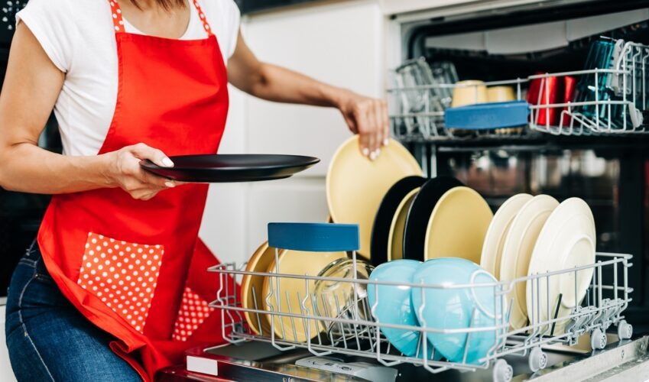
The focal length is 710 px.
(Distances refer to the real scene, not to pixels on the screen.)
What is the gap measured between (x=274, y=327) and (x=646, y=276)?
68 cm

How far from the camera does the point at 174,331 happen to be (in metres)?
1.34

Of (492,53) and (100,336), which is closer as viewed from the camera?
(100,336)

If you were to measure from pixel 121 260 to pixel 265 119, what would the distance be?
68 centimetres

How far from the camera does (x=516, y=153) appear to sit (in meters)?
1.43

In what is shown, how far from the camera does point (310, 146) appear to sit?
5.43 feet

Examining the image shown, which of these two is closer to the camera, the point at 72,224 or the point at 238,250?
the point at 72,224

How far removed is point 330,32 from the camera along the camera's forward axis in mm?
1598

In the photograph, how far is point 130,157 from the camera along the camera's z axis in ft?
3.22

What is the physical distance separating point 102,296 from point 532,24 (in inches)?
36.5

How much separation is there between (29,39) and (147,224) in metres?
0.34

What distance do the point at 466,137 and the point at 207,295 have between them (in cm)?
58

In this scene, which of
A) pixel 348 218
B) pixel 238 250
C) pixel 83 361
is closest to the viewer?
pixel 83 361

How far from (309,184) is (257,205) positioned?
7.0 inches

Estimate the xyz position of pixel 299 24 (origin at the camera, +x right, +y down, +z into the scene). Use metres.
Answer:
(-0.06, -0.39, 1.66)

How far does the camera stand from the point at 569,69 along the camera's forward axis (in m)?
1.31

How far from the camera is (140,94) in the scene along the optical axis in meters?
1.15

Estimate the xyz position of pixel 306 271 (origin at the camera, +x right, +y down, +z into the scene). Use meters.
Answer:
(-0.03, 0.13, 1.17)

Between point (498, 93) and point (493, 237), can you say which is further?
point (498, 93)

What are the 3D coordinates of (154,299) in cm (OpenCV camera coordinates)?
(-29, 19, 122)

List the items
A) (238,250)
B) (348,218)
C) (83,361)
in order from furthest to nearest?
(238,250)
(348,218)
(83,361)

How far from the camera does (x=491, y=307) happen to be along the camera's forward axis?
2.76ft

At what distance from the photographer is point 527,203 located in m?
1.05
